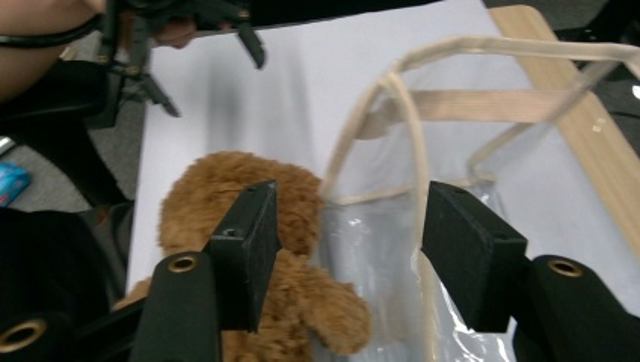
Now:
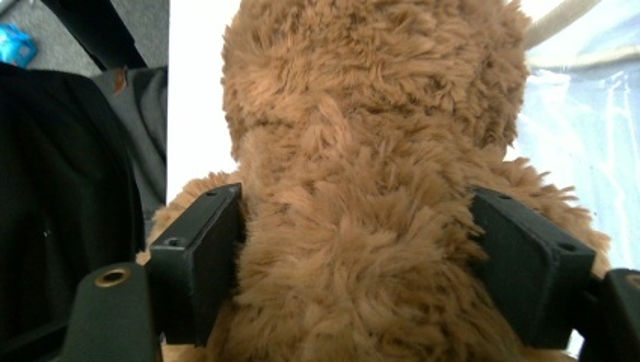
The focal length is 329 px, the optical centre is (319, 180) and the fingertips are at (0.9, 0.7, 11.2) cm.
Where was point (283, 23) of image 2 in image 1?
[185, 203]
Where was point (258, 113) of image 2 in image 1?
[172, 241]
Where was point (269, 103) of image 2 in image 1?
[176, 236]
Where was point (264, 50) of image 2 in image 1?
[174, 212]
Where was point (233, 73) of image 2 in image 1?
[163, 222]
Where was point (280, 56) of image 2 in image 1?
[180, 215]
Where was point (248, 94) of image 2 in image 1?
[168, 232]
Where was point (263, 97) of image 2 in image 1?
[173, 233]
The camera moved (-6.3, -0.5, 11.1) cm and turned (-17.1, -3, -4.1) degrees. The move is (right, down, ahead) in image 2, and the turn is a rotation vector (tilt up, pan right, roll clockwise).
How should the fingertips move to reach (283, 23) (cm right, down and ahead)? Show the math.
Match in image 1: (185, 203)
Lens distortion: small
With the camera's turn undone = (185, 203) rotated by (17.1, 3, 4.1) degrees = (204, 95)
Disparity in x = 204 - 283 = -79 px
Pixels from centre = 204 - 319 = -115 px
Depth = (focal length · move right - pixels from centre · move ahead) / disparity = (329 · (-6.3) - (-115) · 11.1) / (-79) = (-2072.7 - (-1276.5)) / (-79) = -796.2 / (-79) = 10.1 cm
Right of the camera = (x - centre x) · depth / focal length = (283 - 319) · 10.1 / 329 = -1.1 cm
Down from the camera = (y - centre y) · depth / focal length = (23 - 180) · 10.1 / 329 = -4.8 cm
From the fingertips = (right, down, depth) - fingertips = (-1.1, -4.8, 10.1) - (0.9, 0.7, 11.2) = (-2.0, -5.5, -1.1) cm
Between the fingers? no
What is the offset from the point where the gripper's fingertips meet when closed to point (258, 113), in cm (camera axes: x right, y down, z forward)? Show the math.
Match in image 1: (172, 241)
Lens distortion: small
With the camera's turn undone = (172, 241) rotated by (17.1, 3, 4.1) degrees = (193, 132)
Disparity in x = 193 - 258 = -65 px
Pixels from centre = 193 - 319 = -126 px
Depth = (focal length · move right - pixels from centre · move ahead) / disparity = (329 · (-6.3) - (-126) · 11.1) / (-65) = (-2072.7 - (-1398.6)) / (-65) = -674.1 / (-65) = 10.4 cm
Right of the camera = (x - centre x) · depth / focal length = (258 - 319) · 10.4 / 329 = -1.9 cm
Down from the camera = (y - centre y) · depth / focal length = (113 - 180) · 10.4 / 329 = -2.1 cm
From the fingertips = (right, down, depth) - fingertips = (-1.9, -2.1, 10.4) - (0.9, 0.7, 11.2) = (-2.8, -2.8, -0.8) cm
Between the fingers? no
